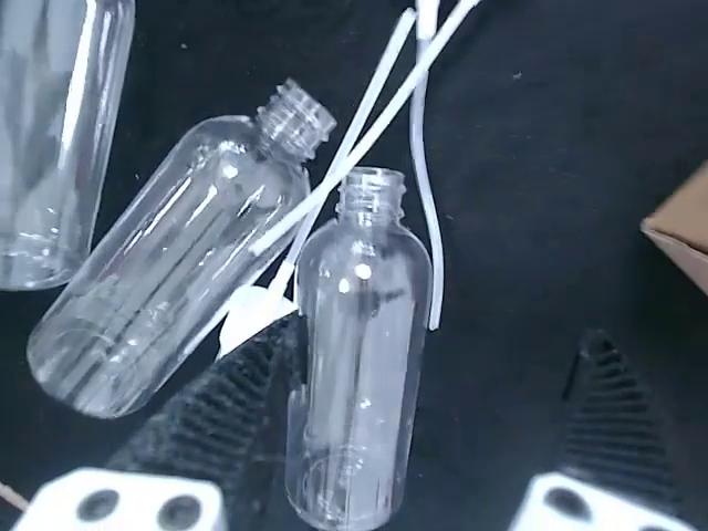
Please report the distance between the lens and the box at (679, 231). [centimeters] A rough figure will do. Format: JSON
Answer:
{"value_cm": 15}
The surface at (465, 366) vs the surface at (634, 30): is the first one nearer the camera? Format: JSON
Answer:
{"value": false}
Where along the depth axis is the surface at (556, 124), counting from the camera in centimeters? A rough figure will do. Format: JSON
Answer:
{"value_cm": 16}
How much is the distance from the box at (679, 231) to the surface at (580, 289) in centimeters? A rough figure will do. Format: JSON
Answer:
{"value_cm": 3}
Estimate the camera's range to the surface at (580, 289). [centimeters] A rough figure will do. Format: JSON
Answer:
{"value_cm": 17}
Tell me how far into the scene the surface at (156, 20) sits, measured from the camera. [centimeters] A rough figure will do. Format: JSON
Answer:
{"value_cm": 15}
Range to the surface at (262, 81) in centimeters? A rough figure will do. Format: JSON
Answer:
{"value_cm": 15}
